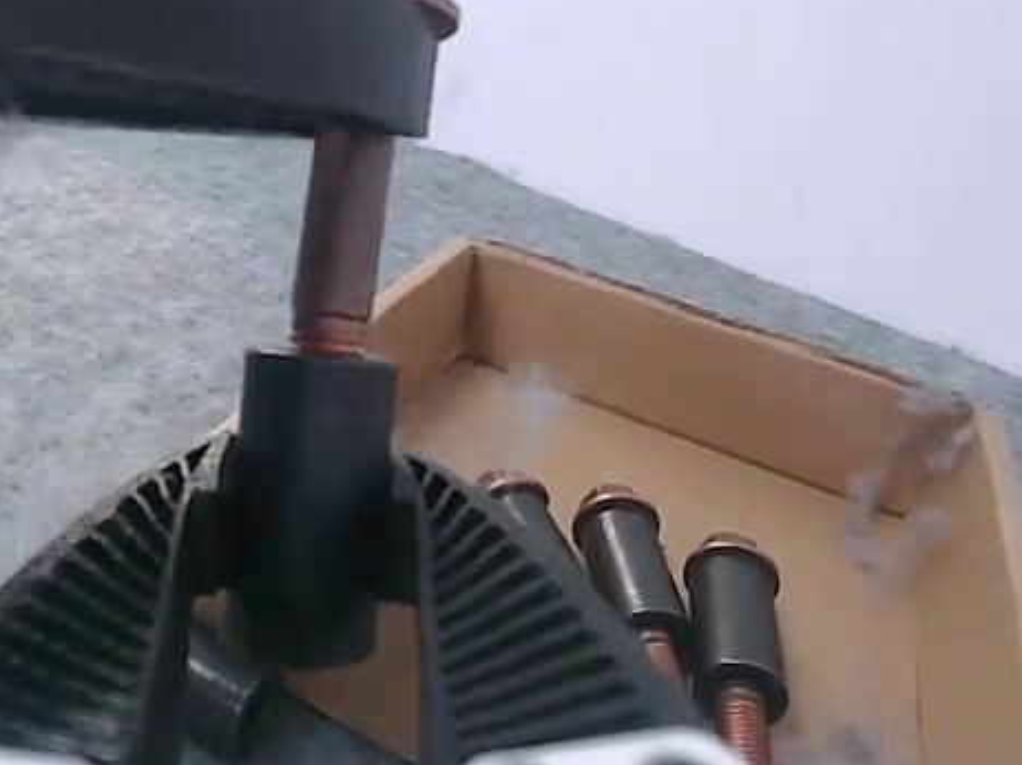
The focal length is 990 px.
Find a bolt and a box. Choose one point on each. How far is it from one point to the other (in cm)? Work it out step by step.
Bolt: at (731, 578), depth: about 22.8 cm
Box: at (744, 427), depth: about 30.8 cm
Difference across the image: about 3.9 cm
Depth difference = 30.8 - 22.8 = 8.0 cm
Distance = sqrt(difference across the image^2 + depth difference^2) = sqrt(3.9^2 + 8.0^2) = 8.9 cm
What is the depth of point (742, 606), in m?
0.219
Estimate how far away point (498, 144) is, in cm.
53.8
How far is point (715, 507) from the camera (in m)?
0.290
